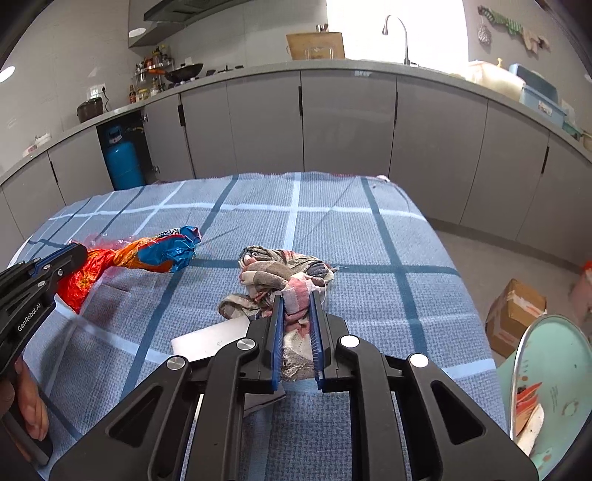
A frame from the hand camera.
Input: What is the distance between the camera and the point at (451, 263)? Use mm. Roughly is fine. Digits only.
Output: 200
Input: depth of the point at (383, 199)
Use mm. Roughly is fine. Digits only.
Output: 296
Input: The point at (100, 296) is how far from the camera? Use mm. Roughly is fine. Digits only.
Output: 173
